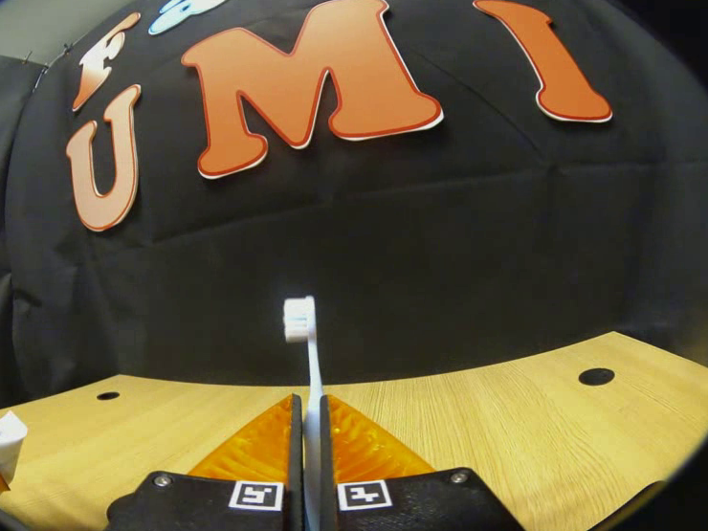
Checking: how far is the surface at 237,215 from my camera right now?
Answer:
38.7 cm
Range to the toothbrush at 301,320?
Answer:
17.8 cm
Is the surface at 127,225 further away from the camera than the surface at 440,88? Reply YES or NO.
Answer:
YES
